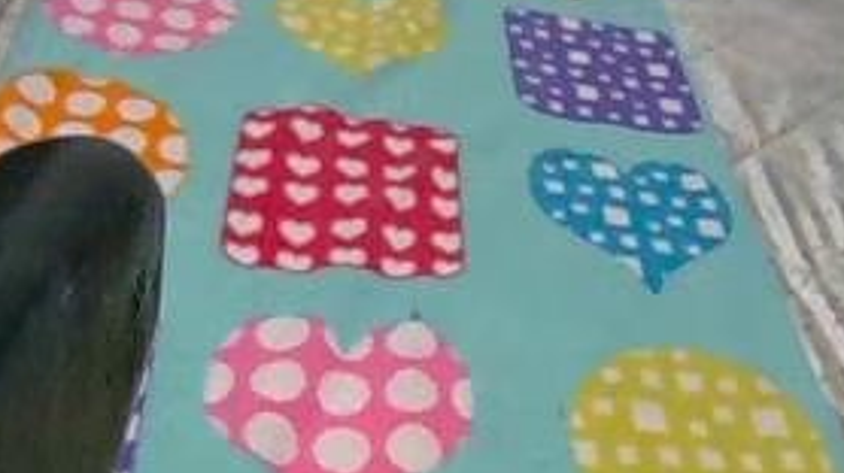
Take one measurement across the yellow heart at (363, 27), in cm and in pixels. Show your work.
Actual span ~ 10.9 cm
Endpoints: (286, 27), (444, 27)
Apparent span = 444 - 286 = 158 px
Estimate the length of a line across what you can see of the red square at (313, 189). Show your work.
Actual span ~ 12.6 cm
Endpoints: (231, 184), (458, 199)
Apparent span = sqrt((458 - 231)**2 + (199 - 184)**2) = 227 px
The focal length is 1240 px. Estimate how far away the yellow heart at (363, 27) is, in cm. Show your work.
Depth = focal length * actual span / apparent span = 1240 * 10.9 / 158 = 85.5 cm
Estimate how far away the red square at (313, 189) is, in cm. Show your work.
Depth = focal length * actual span / apparent span = 1240 * 12.6 / 227 = 68.8 cm
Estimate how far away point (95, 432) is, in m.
0.086
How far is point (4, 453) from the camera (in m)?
0.068
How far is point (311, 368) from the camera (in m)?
0.576
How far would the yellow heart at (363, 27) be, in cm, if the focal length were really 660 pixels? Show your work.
Depth = focal length * actual span / apparent span = 660 * 10.9 / 158 = 45.5 cm
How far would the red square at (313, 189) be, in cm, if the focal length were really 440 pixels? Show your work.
Depth = focal length * actual span / apparent span = 440 * 12.6 / 227 = 24.4 cm
